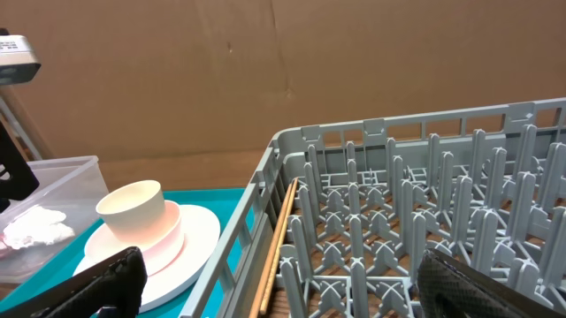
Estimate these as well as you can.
How far apart are the fingertips and the grey dish rack near (480, 179)? Reply in plain English.
Answer:
The grey dish rack near (480, 179) sits 39.5 centimeters from the gripper's fingertips.
Is the large teal serving tray near (218, 200) sitting left or right of the fingertips? Reply in plain English.
Answer:
Compared with the jaws, the large teal serving tray near (218, 200) is off to the left.
How far should I advance the hand so its fingertips are level with the thin wooden stick near (289, 197)? Reply in plain English.
Answer:
The along-axis distance from the fingertips to the thin wooden stick near (289, 197) works out to 28.9 centimeters.
